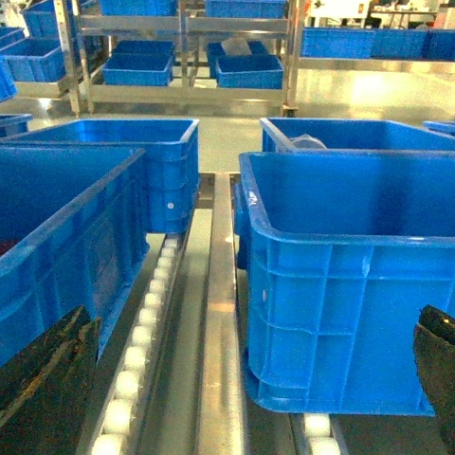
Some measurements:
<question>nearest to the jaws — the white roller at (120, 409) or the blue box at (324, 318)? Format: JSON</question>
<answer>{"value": "blue box"}</answer>
